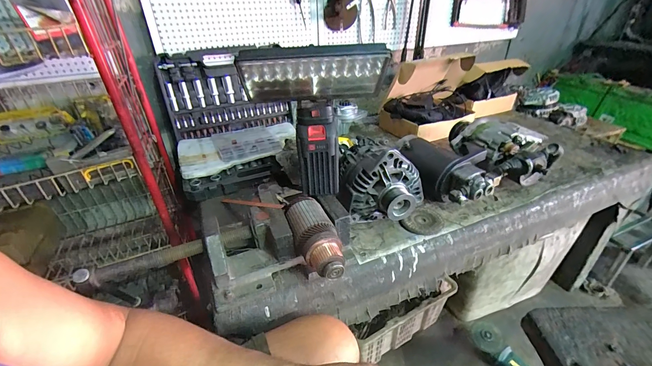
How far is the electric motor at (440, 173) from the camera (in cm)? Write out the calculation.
Edges: (398, 141), (493, 193)
True size ≈ 26.5 cm
Size in the image = √((493 − 398)² + (193 − 141)²) = 108 px
Focal length ≈ 300 px
Depth = focal length × true size / size in the image = 300 × 26.5 / 108 = 73.6 cm
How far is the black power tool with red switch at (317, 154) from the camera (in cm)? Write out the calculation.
Edges: (315, 103), (319, 196)
True size ≈ 17.3 cm
Size in the image = √((319 − 315)² + (196 − 103)²) = 93 px
Depth = focal length × true size / size in the image = 300 × 17.3 / 93 = 55.8 cm
